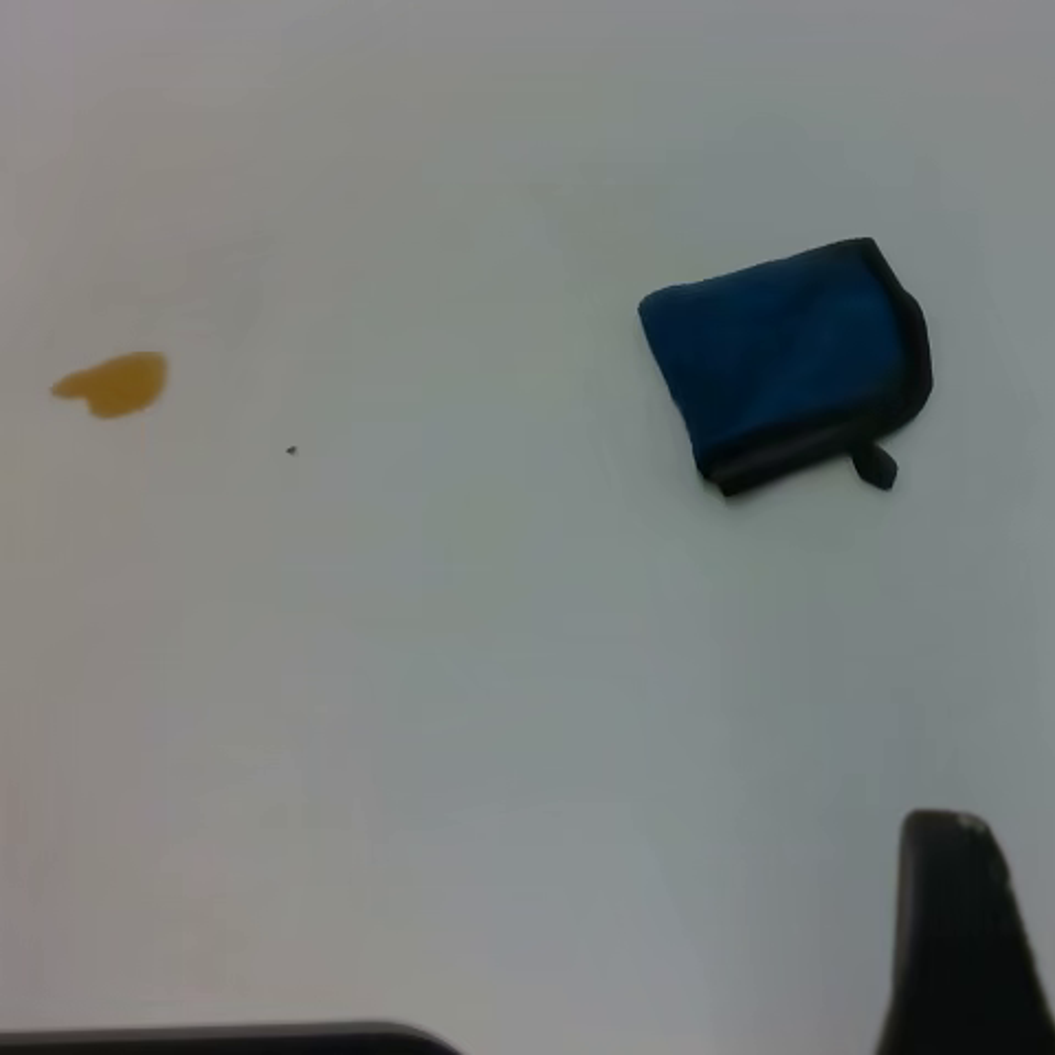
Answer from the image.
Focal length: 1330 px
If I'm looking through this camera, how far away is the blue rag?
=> As far as I can tell, the blue rag is 22.5 inches from the camera.
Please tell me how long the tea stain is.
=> Lengthwise, the tea stain comes in at around 1.7 inches.
